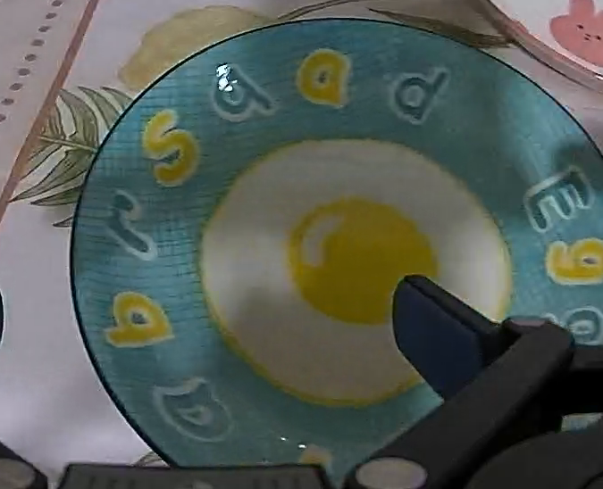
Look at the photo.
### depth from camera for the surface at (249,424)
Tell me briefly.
About 211 millimeters.

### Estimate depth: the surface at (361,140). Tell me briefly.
About 278 millimeters from the camera.

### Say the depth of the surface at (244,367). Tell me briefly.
Somewhere near 225 millimeters.

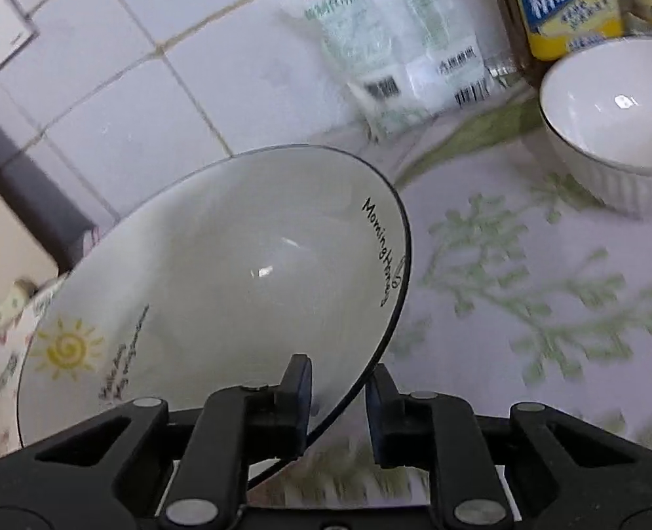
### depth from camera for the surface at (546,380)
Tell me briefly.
About 196 millimeters.

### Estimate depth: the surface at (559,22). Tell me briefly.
About 262 millimeters from the camera.

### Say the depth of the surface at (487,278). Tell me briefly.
Somewhere near 245 millimeters.

